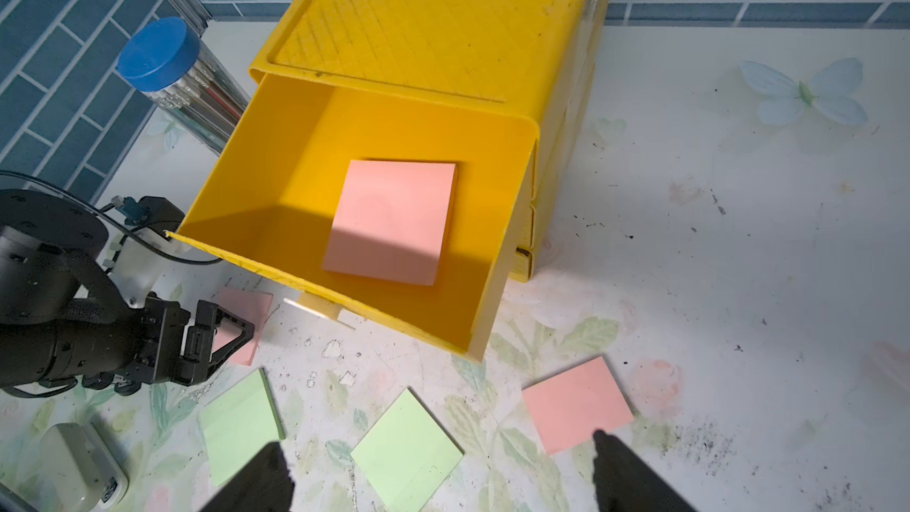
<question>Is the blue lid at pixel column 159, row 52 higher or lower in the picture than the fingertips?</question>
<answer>In the picture, the blue lid at pixel column 159, row 52 appears higher than the fingertips.</answer>
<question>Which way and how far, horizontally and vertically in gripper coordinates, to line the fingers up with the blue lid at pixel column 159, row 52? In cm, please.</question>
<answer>The alignment correction needed for the blue lid at pixel column 159, row 52 in the gripper frame is 23.2 cm left and 8.9 cm up.</answer>
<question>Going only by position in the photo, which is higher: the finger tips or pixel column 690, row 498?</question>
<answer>The finger tips are higher in the photo.</answer>
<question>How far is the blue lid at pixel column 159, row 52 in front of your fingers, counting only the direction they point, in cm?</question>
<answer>That'd be 27.0 cm.</answer>
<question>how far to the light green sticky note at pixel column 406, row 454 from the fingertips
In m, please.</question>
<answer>The light green sticky note at pixel column 406, row 454 is 0.269 m away.</answer>
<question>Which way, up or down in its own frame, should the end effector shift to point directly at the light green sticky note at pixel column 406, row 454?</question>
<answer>In the gripper frame, pointing straight at the light green sticky note at pixel column 406, row 454 requires the gripper to move down.</answer>
